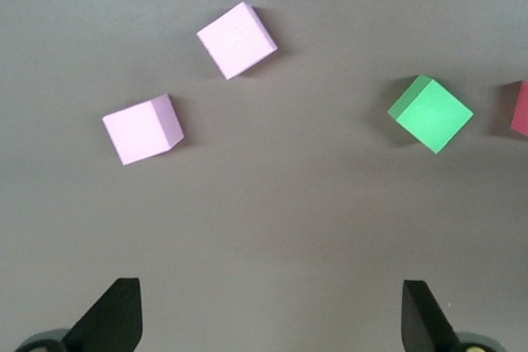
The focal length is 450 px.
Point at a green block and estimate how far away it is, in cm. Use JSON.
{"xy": [431, 115], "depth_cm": 49.1}
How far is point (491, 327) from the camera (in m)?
0.616
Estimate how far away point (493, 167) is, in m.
0.564
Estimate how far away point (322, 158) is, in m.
0.569
